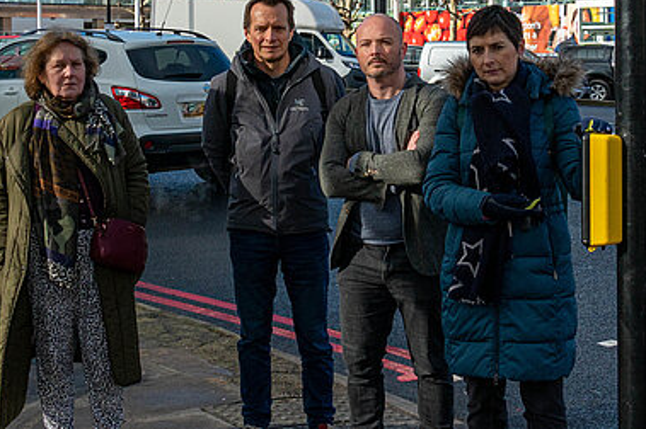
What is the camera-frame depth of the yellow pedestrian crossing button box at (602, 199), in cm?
351.6
